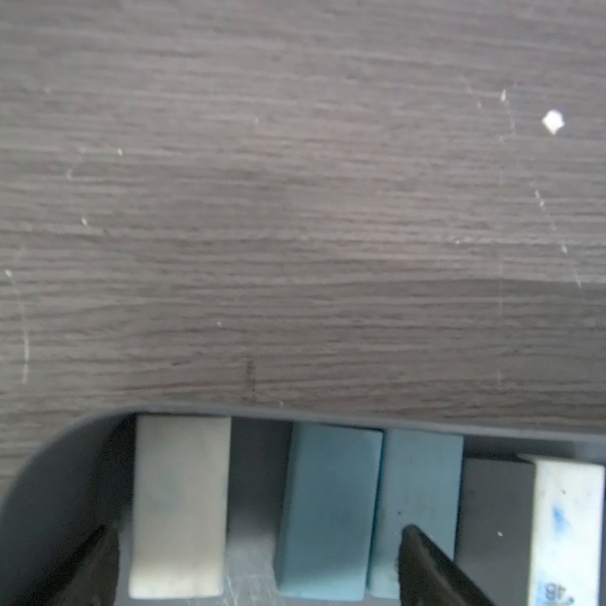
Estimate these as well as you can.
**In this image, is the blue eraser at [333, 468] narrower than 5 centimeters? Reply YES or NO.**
YES

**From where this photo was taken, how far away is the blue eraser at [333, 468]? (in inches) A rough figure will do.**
approx. 4 inches

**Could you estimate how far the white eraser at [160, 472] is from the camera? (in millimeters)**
approx. 97 millimeters

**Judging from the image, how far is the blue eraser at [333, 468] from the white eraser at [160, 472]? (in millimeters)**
approx. 47 millimeters

